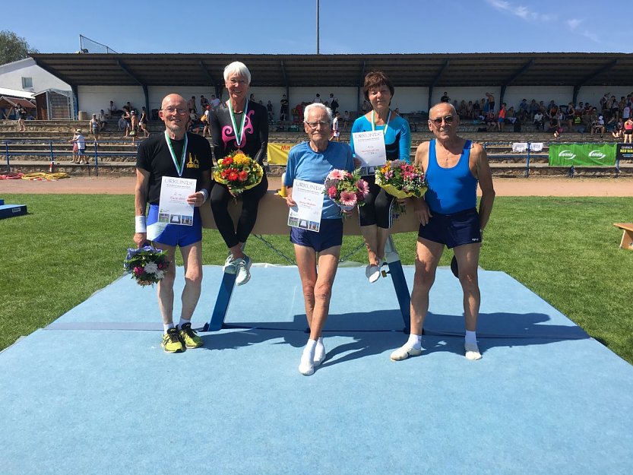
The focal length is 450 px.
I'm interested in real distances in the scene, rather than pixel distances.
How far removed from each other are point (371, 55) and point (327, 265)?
23.4m

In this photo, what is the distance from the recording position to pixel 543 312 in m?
4.59

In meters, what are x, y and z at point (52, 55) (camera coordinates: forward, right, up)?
(24.36, -14.22, 9.84)

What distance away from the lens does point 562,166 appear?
19100 mm

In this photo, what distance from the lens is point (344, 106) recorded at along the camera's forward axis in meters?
28.1

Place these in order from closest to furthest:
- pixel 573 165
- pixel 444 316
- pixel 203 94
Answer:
1. pixel 444 316
2. pixel 573 165
3. pixel 203 94

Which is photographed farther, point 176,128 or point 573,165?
point 573,165

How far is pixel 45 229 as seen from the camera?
8950mm

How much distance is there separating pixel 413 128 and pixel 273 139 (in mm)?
8203

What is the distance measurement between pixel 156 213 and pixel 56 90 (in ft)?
134

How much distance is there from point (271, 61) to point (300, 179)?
76.6ft

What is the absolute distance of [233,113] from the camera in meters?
3.77

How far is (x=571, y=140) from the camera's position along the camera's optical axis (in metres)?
24.1

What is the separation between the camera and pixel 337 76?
26389 mm

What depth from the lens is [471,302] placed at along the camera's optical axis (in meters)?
3.60

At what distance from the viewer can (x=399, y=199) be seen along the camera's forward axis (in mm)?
3720

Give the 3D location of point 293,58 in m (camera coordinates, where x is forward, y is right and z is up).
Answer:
(24.70, -1.25, 9.77)

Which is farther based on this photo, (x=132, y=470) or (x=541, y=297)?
(x=541, y=297)

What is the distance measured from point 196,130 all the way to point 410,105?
43.9 ft

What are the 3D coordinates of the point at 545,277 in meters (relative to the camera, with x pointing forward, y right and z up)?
(6.06, 3.07, -0.53)

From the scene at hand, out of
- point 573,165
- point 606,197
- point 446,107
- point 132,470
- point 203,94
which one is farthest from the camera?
point 203,94

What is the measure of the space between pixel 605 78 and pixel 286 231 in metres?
29.5
